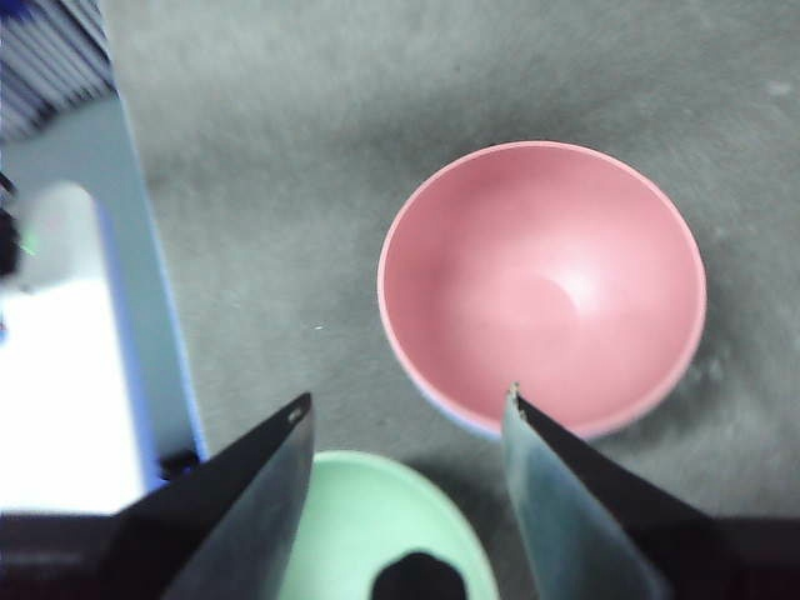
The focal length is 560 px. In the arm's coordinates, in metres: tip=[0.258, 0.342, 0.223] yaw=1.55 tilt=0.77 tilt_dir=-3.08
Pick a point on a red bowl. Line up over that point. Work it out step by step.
Red bowl: pixel (540, 268)
Where the gripper would land: (432, 481)
Offset right in the picture ≈ 0.066 m
Offset up in the picture ≈ 0.122 m
Picture right, in the arm's axes = (cos(yaw), sin(yaw)) = (cos(1.55), sin(1.55)) = (0.021, 1.000)
Picture up, in the arm's axes = (-sin(yaw), cos(yaw)) = (-1.000, 0.021)
Move = offset right · picture right + offset up · picture up = 0.066 · (0.021, 1.000) + 0.122 · (-1.000, 0.021) = (-0.121, 0.069) m
New position = tip + move = (0.258, 0.342) + (-0.121, 0.069) = (0.137, 0.411) m
Length of the move = √((-0.121)² + 0.069²) = 0.139 m
Already lined up (within 0.02 m)? 0.139 ≥ 0.02, so no
